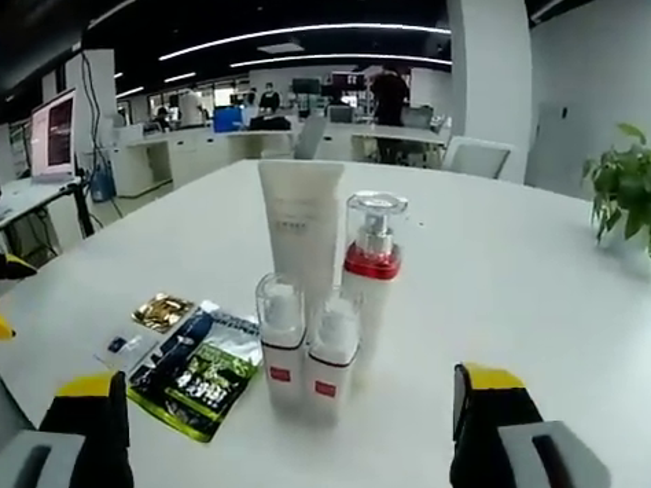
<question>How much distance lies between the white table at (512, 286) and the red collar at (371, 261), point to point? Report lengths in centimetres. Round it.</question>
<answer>33</answer>
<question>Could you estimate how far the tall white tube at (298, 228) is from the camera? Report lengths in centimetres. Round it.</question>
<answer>21</answer>
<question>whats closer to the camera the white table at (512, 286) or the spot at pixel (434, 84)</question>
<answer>white table at (512, 286)</answer>
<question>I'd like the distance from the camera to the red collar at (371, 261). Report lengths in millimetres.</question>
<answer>193</answer>
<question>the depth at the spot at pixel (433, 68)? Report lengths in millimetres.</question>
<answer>4944</answer>
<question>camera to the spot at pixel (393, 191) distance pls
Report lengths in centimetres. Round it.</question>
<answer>79</answer>
